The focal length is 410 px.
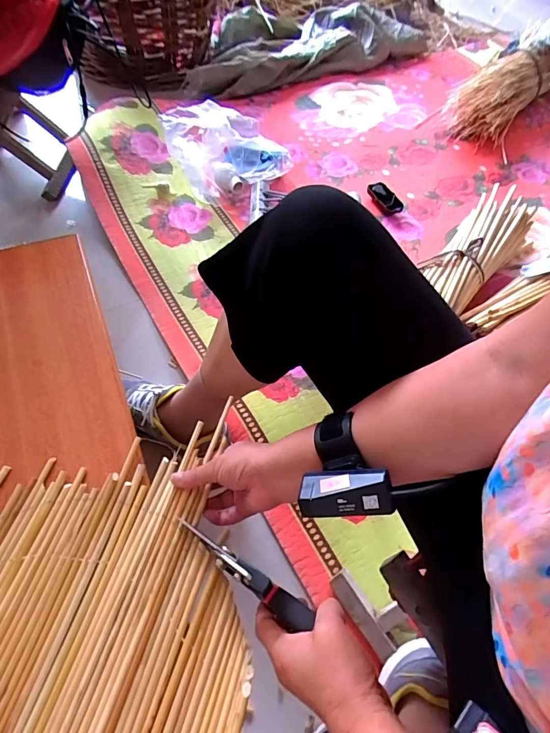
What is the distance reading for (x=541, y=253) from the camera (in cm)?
103.3

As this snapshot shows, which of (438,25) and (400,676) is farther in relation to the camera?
(438,25)

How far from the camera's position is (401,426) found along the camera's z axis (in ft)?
1.031

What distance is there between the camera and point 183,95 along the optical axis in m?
1.206

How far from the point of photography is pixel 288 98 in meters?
1.238

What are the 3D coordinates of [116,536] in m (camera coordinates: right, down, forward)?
(-0.158, 0.170, 0.405)

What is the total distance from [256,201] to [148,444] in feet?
1.638

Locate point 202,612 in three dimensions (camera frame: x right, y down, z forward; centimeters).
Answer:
(-6.8, 23.1, 38.0)

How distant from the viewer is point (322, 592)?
1.961 ft

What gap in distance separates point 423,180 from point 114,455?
1.117 m

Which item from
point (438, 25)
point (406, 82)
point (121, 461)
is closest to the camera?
point (121, 461)

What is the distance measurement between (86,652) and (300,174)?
1.062m

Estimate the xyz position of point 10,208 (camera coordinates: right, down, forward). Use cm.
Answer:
(-63.3, -37.9, 97.2)

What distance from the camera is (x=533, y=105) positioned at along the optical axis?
4.552 feet

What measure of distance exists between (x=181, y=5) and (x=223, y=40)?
0.254 metres

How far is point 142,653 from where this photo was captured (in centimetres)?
36.2

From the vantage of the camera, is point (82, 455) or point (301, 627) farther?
point (82, 455)

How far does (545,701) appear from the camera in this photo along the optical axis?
0.229 m

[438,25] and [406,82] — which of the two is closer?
[406,82]

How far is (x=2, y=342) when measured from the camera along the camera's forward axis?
0.516 m

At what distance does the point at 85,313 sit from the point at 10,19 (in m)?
0.564

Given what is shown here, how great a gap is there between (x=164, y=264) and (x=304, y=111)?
73.2cm

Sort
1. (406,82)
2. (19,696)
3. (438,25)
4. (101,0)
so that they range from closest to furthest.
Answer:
(19,696)
(101,0)
(406,82)
(438,25)
